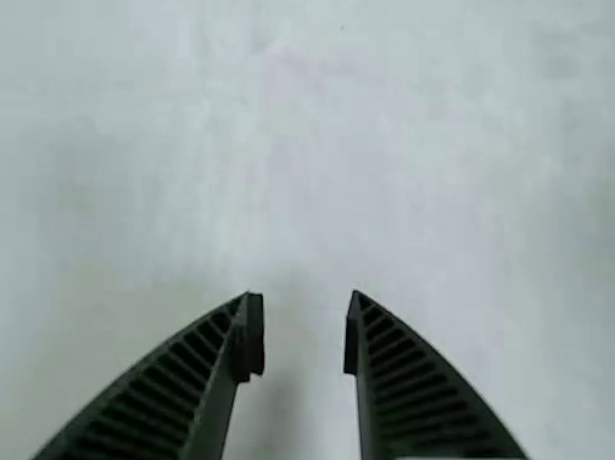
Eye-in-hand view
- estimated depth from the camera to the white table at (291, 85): 7.2 in
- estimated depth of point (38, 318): 6.9 in
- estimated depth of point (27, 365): 6.7 in
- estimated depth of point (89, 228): 7.1 in
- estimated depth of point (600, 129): 6.3 in
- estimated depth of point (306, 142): 6.9 in
